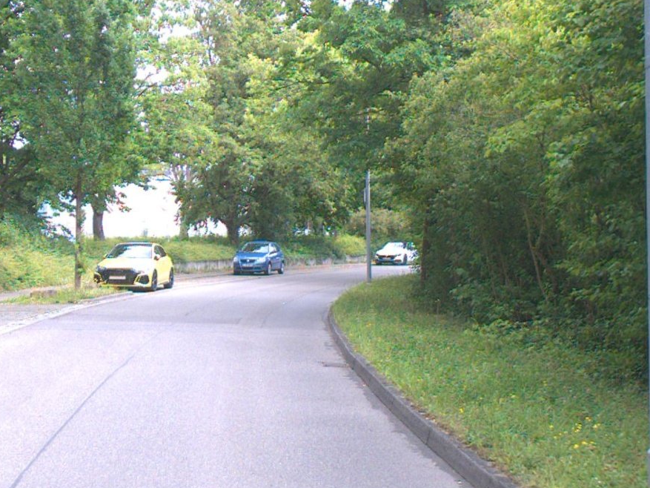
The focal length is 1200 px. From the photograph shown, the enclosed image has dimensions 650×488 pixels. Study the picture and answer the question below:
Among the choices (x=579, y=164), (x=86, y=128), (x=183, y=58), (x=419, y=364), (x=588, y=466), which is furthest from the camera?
(x=183, y=58)

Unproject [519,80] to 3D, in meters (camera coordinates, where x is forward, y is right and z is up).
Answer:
(14.44, 2.28, 1.84)

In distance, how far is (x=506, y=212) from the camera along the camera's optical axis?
19529 millimetres

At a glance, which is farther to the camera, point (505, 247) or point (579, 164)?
point (505, 247)

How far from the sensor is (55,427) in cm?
1009

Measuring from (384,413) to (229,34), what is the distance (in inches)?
2014

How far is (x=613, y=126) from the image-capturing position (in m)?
12.1

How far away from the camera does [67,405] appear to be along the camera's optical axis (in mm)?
11275

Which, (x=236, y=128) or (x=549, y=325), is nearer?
(x=549, y=325)

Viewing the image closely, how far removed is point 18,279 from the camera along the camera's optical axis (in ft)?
115

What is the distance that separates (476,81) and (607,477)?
1056 centimetres

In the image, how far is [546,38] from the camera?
461 inches

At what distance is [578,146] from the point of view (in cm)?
1136

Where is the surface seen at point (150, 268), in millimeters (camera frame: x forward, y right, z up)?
(35590, -5226, -716)

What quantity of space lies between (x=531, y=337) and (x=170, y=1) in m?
39.4

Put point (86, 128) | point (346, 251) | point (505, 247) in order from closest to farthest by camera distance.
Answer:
point (505, 247), point (86, 128), point (346, 251)

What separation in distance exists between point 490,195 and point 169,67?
116 feet

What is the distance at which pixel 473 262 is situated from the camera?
20.0m

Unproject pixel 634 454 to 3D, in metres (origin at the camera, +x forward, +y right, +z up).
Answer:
(7.71, 1.91, -1.25)

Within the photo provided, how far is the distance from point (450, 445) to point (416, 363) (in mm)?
4062

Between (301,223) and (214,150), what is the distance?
24400 mm

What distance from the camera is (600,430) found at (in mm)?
8050

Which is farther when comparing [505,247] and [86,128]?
[86,128]
